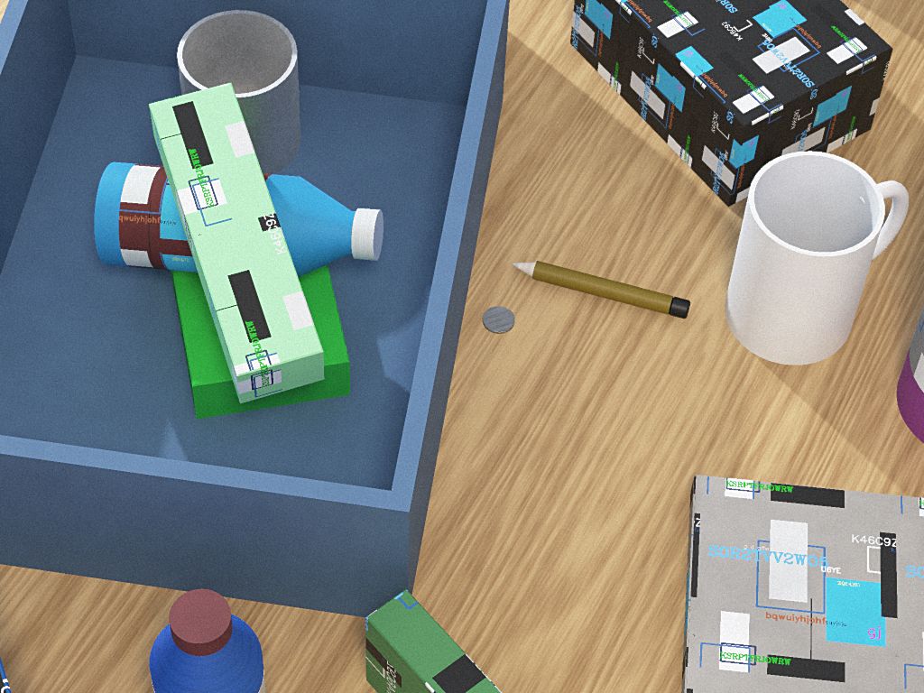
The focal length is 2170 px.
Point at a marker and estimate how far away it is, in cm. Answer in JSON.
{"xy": [606, 288], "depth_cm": 134.7}
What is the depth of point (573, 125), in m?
1.440
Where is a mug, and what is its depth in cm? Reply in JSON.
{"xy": [250, 67], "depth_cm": 141.5}
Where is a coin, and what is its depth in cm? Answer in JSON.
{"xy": [498, 319], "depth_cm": 134.2}
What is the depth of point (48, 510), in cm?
117.4
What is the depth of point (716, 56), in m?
1.372
